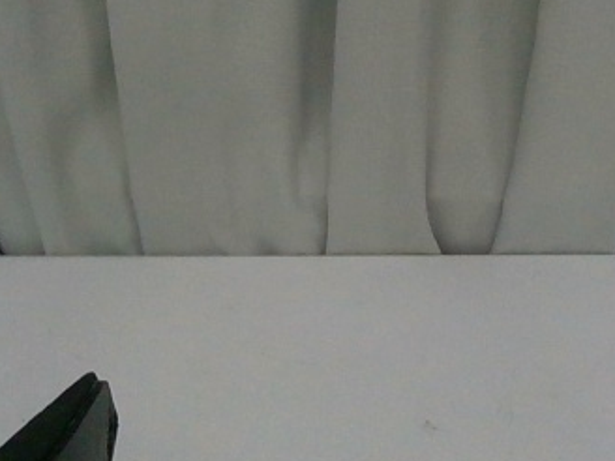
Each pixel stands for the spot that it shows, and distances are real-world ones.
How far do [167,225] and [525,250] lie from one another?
0.910 feet

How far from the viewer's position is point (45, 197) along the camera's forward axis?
1.841 ft

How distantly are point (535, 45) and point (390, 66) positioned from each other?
9.0 centimetres

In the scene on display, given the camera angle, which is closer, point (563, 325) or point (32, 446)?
point (32, 446)

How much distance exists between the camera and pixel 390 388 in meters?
0.466

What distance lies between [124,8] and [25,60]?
82mm

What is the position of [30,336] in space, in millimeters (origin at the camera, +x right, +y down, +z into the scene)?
(-190, 73, 517)

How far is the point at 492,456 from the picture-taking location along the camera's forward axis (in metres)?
0.420

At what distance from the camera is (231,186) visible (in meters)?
0.549

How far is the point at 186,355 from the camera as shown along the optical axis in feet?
1.634

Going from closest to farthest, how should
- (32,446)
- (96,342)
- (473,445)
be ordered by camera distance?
(32,446), (473,445), (96,342)

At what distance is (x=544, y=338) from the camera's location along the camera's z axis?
0.504 meters

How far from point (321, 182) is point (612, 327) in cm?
22.7

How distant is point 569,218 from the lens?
1.806 feet

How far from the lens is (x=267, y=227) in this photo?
0.574 metres

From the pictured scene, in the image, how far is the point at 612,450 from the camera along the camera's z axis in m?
0.421

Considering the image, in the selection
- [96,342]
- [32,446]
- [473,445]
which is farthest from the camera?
[96,342]

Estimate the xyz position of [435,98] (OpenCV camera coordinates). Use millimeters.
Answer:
(86, -89, 496)

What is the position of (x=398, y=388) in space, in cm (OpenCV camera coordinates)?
(5.7, 9.8, 46.6)

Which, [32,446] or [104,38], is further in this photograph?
[104,38]

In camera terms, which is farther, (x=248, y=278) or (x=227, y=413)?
(x=248, y=278)

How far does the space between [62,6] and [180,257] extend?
0.210 meters

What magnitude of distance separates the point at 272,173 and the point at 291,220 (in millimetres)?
47
